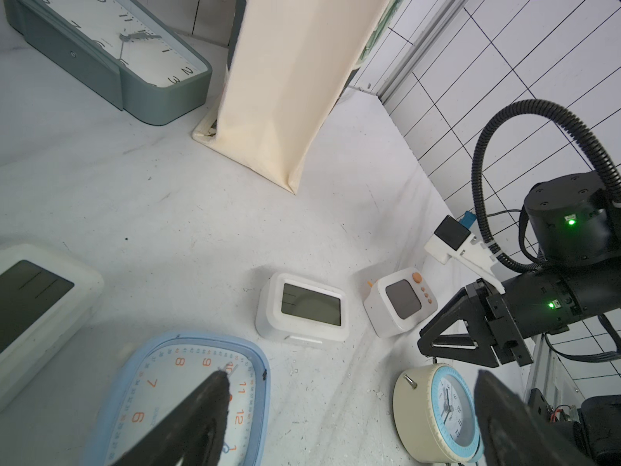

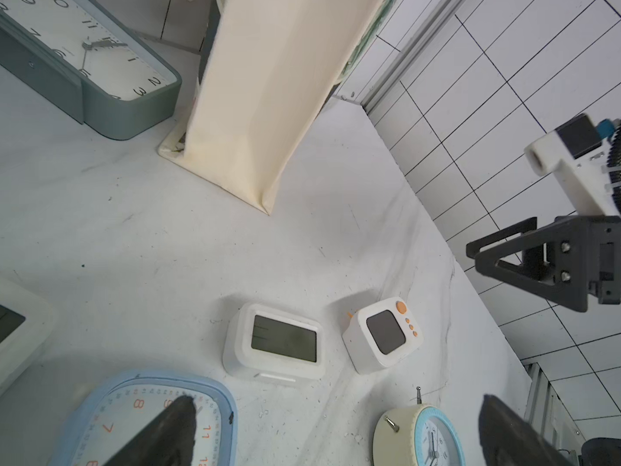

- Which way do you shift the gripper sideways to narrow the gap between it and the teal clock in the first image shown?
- left
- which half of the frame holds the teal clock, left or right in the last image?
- left
